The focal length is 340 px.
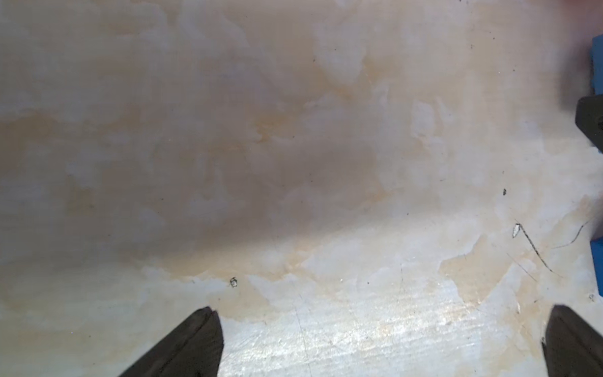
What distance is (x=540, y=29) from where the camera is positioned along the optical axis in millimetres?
159

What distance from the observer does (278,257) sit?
16.3 cm

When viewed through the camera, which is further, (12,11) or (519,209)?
(519,209)

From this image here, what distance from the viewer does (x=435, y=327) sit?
0.17m

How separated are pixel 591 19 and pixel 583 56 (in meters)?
0.02

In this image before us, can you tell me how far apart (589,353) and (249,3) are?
0.16 m

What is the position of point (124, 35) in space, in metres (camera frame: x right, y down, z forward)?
(-0.069, -0.059, 0.149)

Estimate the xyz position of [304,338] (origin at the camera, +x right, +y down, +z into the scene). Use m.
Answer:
(0.004, 0.062, 0.168)

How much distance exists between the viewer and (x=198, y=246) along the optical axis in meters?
0.16

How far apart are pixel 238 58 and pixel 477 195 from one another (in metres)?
0.13

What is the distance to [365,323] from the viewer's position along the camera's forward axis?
0.555ft

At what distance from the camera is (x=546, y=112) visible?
0.539 feet

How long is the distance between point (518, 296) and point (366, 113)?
4.94 inches

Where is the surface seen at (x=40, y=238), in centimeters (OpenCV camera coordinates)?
(-9.3, 1.5, 15.6)

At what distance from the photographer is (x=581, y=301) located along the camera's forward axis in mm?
177

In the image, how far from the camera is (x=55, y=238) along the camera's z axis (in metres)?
0.16

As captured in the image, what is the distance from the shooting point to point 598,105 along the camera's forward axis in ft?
0.44

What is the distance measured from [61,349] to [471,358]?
0.18m

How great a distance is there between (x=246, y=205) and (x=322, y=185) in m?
0.03
